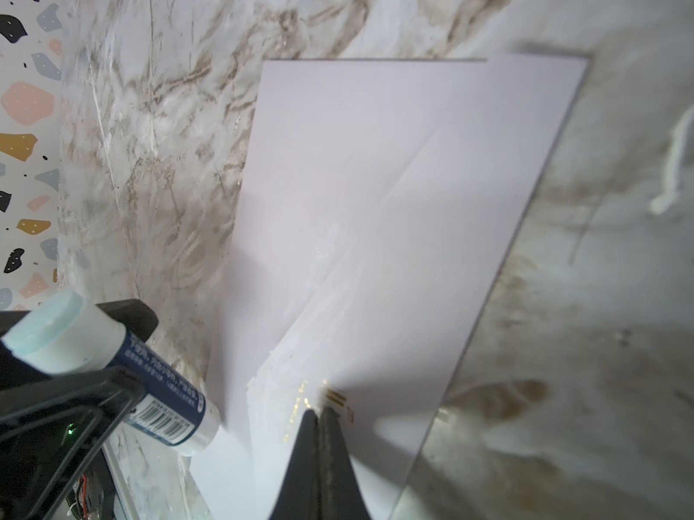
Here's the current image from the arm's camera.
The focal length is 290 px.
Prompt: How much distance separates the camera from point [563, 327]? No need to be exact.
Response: 69 millimetres.

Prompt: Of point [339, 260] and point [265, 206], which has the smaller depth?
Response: Point [339, 260].

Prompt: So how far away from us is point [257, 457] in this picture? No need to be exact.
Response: 134 millimetres.

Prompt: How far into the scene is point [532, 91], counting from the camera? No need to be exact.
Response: 71 millimetres.

